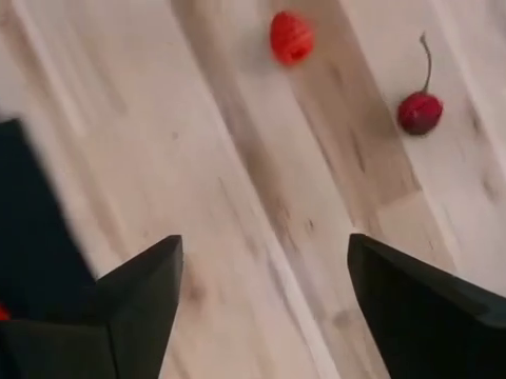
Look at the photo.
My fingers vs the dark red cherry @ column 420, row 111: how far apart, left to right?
right by 8.5 centimeters
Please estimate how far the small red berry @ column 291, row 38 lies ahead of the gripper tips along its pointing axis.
9.9 centimeters
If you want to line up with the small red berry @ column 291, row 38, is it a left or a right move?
right
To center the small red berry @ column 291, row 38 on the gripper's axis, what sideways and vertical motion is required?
right by 1.7 centimeters, then up by 6.8 centimeters
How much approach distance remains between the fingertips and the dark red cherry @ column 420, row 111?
8.7 centimeters
